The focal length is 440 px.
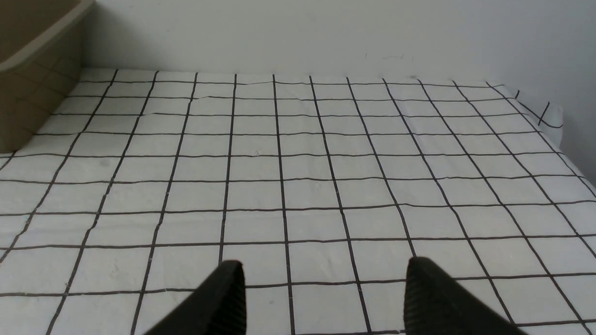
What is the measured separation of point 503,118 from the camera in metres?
0.569

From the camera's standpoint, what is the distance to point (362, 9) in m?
0.565

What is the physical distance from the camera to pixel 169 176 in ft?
1.341

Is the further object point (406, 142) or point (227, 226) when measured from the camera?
point (406, 142)

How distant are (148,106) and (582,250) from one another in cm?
46.0

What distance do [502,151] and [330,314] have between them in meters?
0.312

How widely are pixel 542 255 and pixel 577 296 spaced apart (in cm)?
4.3

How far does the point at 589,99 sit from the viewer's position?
0.671 meters

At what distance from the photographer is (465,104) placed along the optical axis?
58.8 cm

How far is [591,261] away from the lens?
0.375 m

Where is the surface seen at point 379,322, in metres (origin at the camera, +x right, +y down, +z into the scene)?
(0.057, 0.108, 0.307)

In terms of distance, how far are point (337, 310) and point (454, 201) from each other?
0.179 meters

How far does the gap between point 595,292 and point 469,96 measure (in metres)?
0.326

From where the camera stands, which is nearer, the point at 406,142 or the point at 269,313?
the point at 269,313

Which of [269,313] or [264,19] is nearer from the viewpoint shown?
[269,313]

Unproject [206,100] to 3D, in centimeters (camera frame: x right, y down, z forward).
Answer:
(-10.9, -8.0, 53.1)

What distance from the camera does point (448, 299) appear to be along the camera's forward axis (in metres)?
0.085

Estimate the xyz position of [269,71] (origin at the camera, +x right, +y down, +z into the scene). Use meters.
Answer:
(-0.038, -0.131, 0.603)

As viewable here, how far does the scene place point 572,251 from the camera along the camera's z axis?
382mm

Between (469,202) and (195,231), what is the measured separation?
25.6cm

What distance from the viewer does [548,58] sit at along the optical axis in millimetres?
631

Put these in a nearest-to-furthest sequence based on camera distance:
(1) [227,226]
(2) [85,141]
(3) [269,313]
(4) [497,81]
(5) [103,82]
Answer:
(3) [269,313]
(1) [227,226]
(2) [85,141]
(5) [103,82]
(4) [497,81]

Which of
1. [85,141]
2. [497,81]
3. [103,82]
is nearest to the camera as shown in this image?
[85,141]
